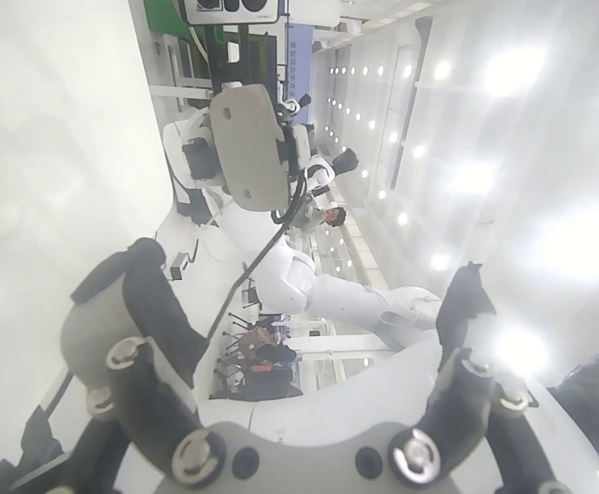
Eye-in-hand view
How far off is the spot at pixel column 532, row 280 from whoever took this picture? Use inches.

around 159.6 in

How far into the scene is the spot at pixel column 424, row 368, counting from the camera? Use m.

around 0.388 m

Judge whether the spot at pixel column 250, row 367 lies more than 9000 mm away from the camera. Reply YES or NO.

NO

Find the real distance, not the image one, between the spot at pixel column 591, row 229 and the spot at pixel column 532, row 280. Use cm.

around 99.2 cm

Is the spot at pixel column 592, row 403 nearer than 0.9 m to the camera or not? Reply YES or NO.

YES

